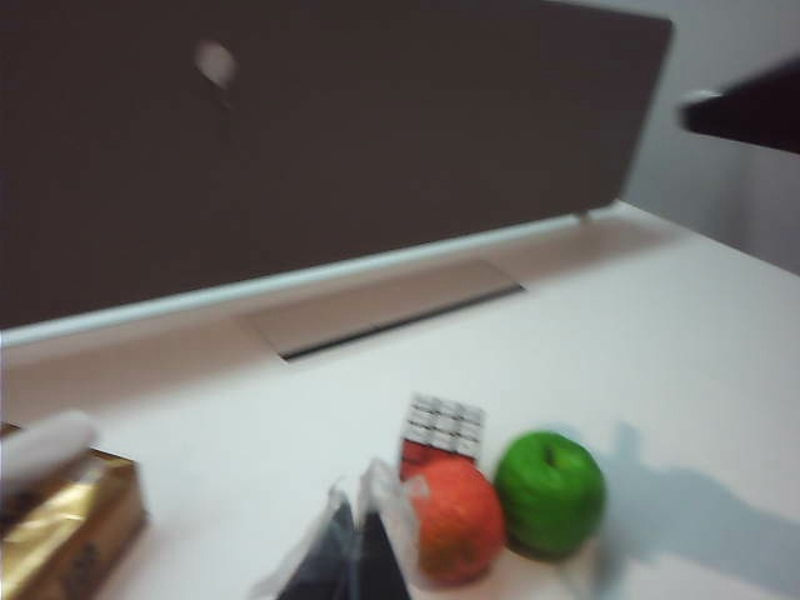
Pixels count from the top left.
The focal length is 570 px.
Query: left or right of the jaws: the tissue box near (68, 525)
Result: left
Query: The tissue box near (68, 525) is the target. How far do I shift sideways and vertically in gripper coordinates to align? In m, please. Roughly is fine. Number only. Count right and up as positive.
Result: [-0.18, -0.18]
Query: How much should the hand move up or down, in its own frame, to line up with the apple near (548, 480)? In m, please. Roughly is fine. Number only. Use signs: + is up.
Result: -0.21
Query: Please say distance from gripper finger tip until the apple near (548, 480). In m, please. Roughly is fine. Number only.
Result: 0.32
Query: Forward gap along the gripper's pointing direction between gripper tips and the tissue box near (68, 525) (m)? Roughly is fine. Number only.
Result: 0.15
